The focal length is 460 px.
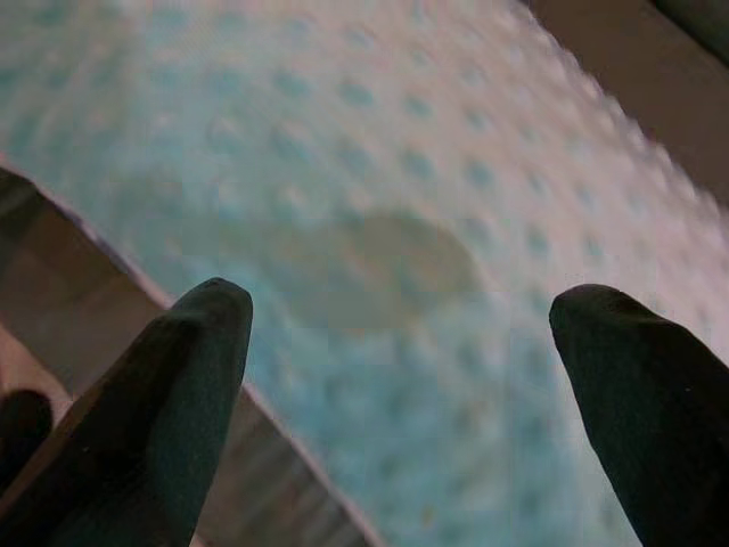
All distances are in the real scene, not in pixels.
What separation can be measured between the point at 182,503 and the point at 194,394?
0.016 metres

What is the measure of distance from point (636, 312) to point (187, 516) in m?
0.085

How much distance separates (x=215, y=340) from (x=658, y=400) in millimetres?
71

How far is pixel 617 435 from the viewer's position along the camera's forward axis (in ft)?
0.268

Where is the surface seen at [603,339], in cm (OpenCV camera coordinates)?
(4.4, 1.3, 8.5)

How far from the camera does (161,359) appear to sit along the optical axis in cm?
6.8

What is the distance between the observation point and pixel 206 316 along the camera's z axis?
8.1 centimetres

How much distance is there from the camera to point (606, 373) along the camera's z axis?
8.5 centimetres

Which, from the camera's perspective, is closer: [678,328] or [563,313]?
[678,328]

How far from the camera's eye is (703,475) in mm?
62

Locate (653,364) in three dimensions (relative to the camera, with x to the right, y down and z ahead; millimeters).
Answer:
(44, 14, 71)

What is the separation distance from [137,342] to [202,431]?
0.059ft

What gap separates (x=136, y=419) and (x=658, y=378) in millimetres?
75

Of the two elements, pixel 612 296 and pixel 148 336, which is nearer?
pixel 148 336

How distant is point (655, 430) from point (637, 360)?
0.035ft

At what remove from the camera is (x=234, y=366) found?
3.78 inches

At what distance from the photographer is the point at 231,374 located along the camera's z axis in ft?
0.313

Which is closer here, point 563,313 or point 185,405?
point 185,405

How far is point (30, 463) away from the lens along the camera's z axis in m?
0.060

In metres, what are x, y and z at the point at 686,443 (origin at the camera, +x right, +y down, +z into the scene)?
(0.044, 0.024, 0.064)

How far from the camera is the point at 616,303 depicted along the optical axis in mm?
91
